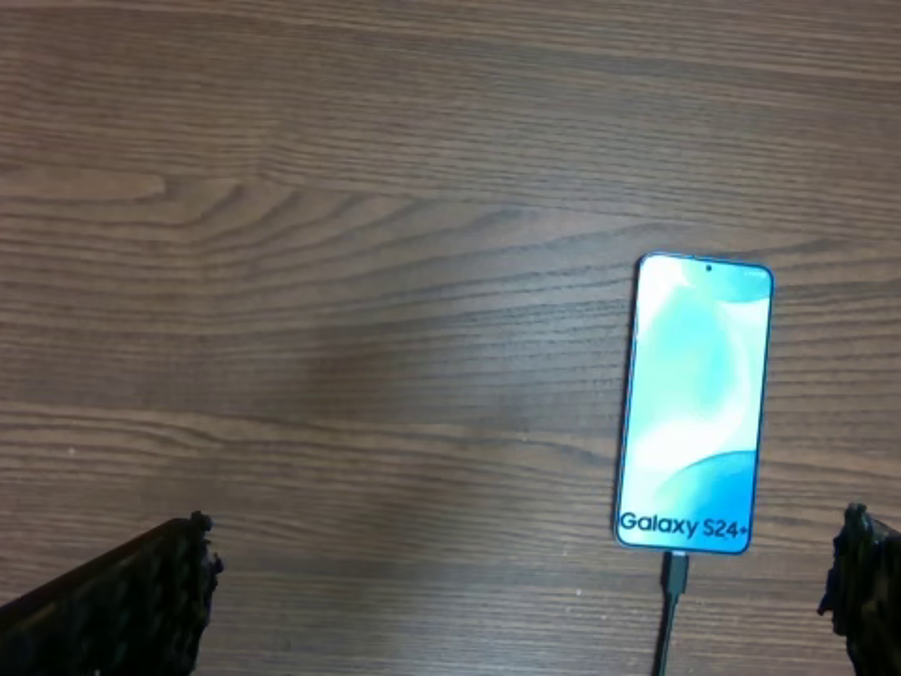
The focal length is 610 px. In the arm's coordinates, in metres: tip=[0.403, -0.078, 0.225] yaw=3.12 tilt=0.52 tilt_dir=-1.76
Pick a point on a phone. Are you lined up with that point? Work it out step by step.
Phone: pixel (699, 400)
Going straight down, the gripper lands at: (458, 425)
Error right in the picture: about 0.129 m
Error up in the picture: about 0.014 m
Picture right, in the arm's axes = (cos(yaw), sin(yaw)) = (cos(3.12), sin(3.12)) = (-1.000, 0.022)
Picture up, in the arm's axes = (-sin(yaw), cos(yaw)) = (-0.022, -1.000)
Move = error right * picture right + error up * picture up = 0.129 * (-1.000, 0.022) + 0.014 * (-0.022, -1.000) = (-0.129, -0.011) m
New position = tip + move = (0.403, -0.078) + (-0.129, -0.011) = (0.274, -0.089) m
Distance to move = sqrt((-0.129)^2 + (-0.011)^2) = 0.129 m
Lined up (within 0.02 m)? 0.129 >= 0.02, so no
